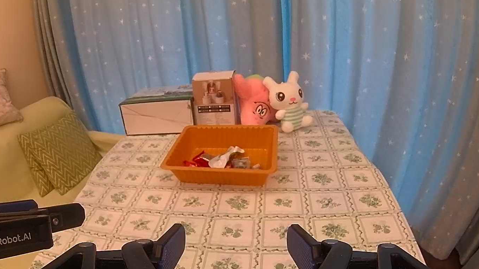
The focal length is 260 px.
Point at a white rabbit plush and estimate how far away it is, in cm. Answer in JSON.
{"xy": [286, 96], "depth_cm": 80.0}
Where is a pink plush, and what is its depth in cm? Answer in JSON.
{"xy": [257, 111], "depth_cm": 85.2}
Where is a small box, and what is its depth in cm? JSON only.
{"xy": [158, 110], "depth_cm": 86.5}
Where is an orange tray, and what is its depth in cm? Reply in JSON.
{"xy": [258, 140], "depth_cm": 74.8}
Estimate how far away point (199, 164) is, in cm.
68.6
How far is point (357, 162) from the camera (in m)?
0.673
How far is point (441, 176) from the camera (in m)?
1.012
